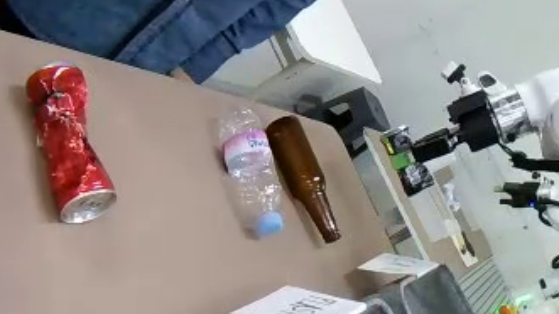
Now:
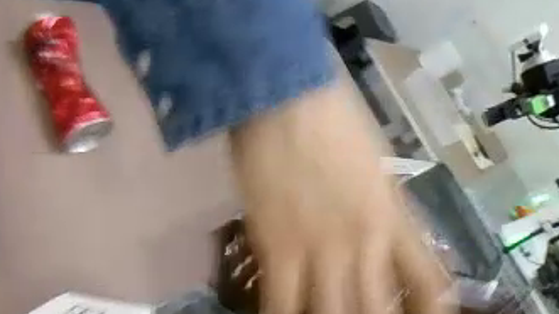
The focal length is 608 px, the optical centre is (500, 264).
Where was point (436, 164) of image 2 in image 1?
[436, 265]
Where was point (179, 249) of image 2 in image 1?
out of view
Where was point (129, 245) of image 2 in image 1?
out of view
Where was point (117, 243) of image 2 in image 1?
out of view
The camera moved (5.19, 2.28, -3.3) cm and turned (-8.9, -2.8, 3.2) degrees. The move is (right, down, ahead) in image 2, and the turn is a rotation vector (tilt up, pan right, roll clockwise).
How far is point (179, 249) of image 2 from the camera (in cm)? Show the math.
In image 1: out of view, so can't triangulate
Depth by eye ~ 53.4 cm
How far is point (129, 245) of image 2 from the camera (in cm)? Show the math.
In image 1: out of view, so can't triangulate
Depth by eye ~ 47.5 cm
